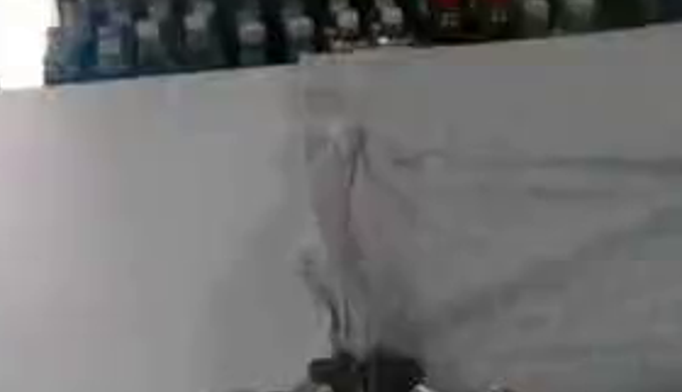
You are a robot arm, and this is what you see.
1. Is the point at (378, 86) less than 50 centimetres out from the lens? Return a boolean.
True
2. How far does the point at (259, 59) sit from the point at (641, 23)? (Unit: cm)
56.3 centimetres
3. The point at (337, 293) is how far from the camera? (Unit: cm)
25.4 centimetres
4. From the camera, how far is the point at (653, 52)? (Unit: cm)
43.3 centimetres
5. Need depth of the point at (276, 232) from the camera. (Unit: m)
0.300 metres
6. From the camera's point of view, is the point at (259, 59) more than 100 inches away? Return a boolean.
False
